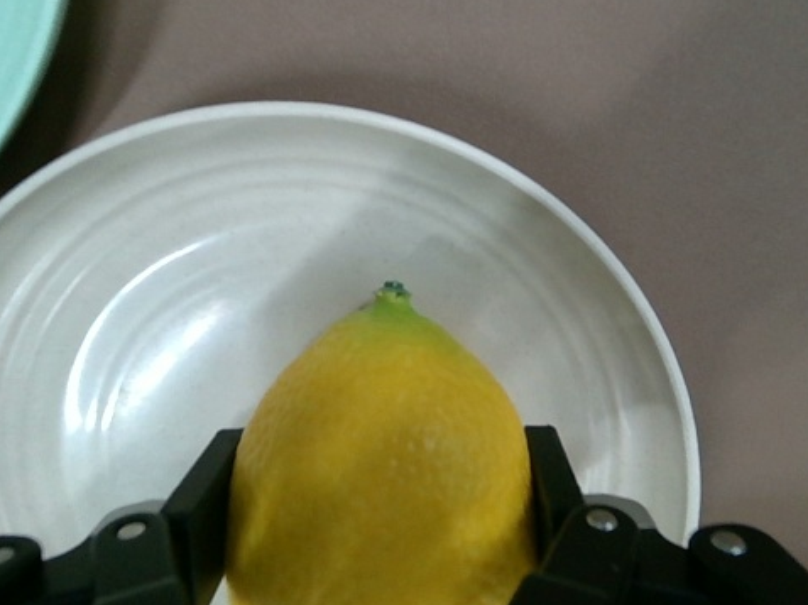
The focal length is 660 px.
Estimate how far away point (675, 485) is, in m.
0.167
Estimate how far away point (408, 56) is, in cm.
16.0
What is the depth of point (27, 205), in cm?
14.6
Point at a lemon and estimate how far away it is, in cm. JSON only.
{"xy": [382, 480], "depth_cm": 10.9}
